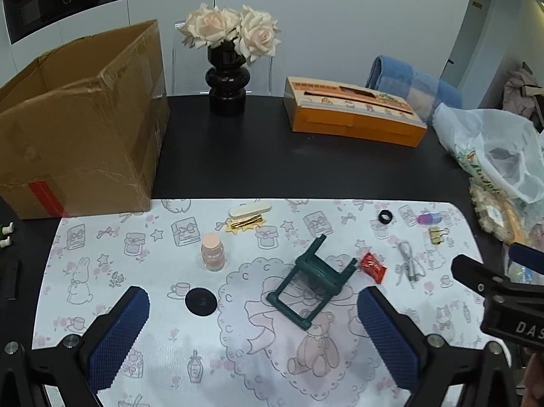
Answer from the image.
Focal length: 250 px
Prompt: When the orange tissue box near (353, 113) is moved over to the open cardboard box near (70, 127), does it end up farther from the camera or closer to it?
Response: Closer.

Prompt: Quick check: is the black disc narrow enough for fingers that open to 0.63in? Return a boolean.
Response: False

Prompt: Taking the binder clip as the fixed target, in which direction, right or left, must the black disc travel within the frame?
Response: Right.

